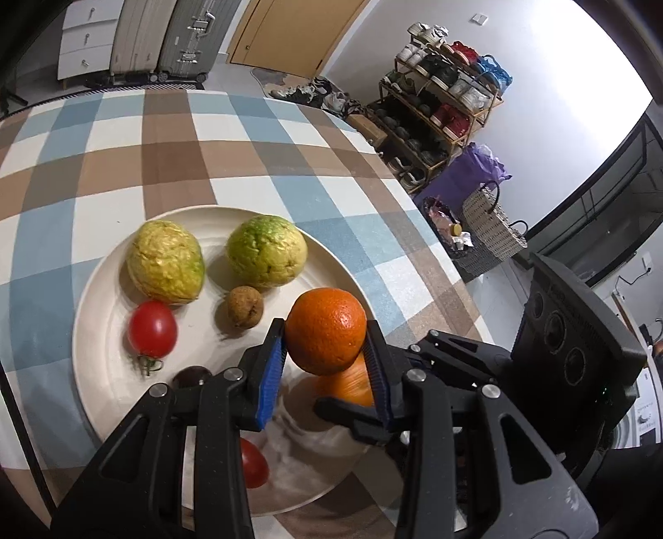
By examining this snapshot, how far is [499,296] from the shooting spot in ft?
5.079

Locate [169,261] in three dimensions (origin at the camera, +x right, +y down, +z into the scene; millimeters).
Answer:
(-79, 1, 112)

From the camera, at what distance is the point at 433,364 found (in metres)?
0.151

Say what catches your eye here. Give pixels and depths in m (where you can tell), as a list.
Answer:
- shoe rack (439, 95): 1.215 m
- basket (489, 236): 0.904 m
- brown fruit (244, 307): 0.141 m
- cream plate (99, 332)
- checked tablecloth (165, 145): 0.205 m

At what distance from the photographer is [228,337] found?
14.8 cm

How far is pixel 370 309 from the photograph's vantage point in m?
0.186

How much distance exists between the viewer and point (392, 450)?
9.9 centimetres

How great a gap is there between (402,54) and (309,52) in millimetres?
1050

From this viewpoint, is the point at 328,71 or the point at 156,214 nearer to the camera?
the point at 156,214

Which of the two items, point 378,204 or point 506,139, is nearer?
point 378,204

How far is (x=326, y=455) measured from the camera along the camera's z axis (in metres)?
0.127

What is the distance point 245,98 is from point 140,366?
0.386 meters

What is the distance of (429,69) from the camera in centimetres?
107.4

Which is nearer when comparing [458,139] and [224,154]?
[224,154]

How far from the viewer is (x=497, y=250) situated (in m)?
0.926

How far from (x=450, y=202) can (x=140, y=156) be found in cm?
138.4

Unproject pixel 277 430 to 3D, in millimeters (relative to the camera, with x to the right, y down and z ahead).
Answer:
(-30, 105, 130)

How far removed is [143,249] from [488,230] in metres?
1.102
